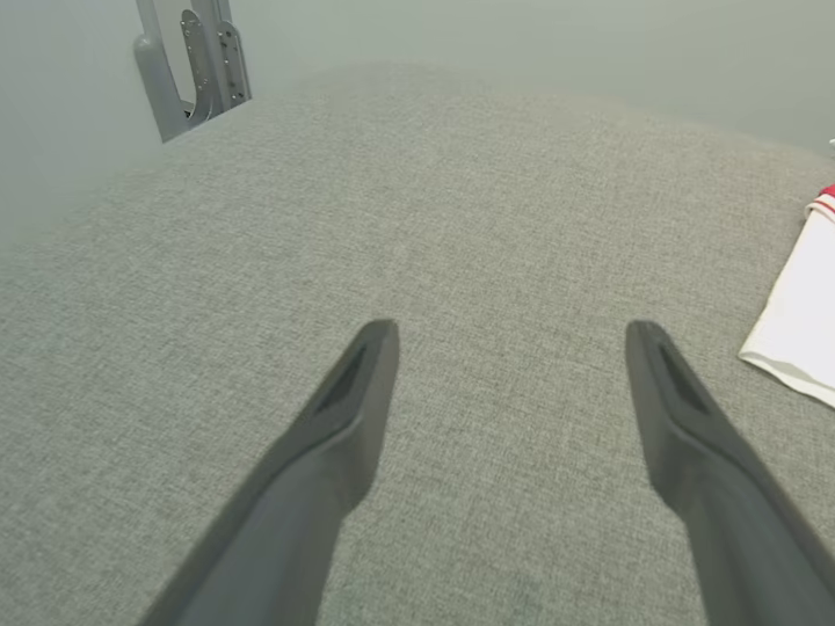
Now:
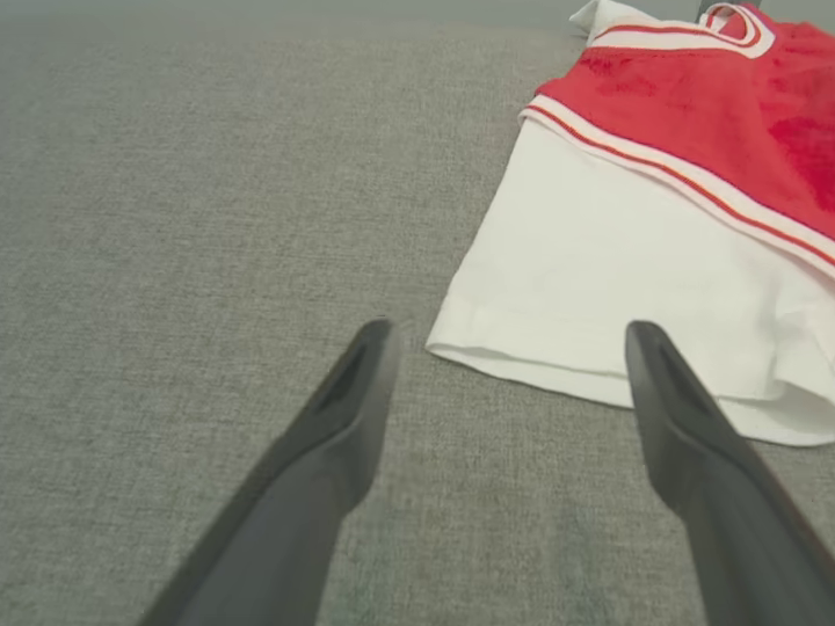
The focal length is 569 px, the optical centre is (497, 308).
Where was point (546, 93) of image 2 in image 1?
[830, 194]
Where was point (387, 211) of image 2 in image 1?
[700, 255]
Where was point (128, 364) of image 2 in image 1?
[522, 313]
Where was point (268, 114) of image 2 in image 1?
[599, 168]
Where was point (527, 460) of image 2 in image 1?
[825, 457]
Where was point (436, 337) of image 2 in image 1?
[749, 348]
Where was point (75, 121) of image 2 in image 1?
[459, 144]
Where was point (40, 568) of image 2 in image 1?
[473, 425]
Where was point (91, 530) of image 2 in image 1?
[507, 410]
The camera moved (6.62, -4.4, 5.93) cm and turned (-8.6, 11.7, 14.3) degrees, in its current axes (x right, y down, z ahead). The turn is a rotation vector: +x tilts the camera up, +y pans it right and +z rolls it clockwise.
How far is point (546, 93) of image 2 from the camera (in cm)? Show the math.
Match in image 1: (830, 194)
Lens distortion: small
Without the rotation = (830, 194) rotated by (8.6, -11.7, -14.3) degrees = (656, 53)
Disparity in x = 656 - 546 = 110 px
Pixels from centre = 656 - 497 = 159 px
Depth = (focal length × move right - pixels from centre × move ahead) / disparity = (569 × 6.62 - 159 × 5.93) / 110 = (3766.78 - 942.87) / 110 = 2823.91 / 110 = 25.7 cm
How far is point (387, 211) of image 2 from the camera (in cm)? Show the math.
Match in image 1: (700, 255)
Lens distortion: small
Without the rotation = (700, 255) rotated by (8.6, -11.7, -14.3) degrees = (552, 138)
Disparity in x = 552 - 387 = 165 px
Pixels from centre = 552 - 497 = 55 px
Depth = (focal length × move right - pixels from centre × move ahead) / disparity = (569 × 6.62 - 55 × 5.93) / 165 = (3766.78 - 326.15) / 165 = 3440.63 / 165 = 20.9 cm
